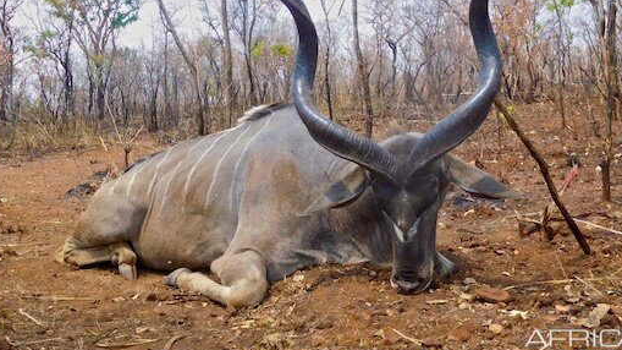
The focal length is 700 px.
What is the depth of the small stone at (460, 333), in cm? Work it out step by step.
Edges: (449, 333), (473, 333)
Actual size ≈ 9.0 cm
Size in pixels = 473 − 449 = 24 px
Distance from the camera = focal length × actual size / size in pixels = 700 × 9.0 / 24 = 262.5 cm
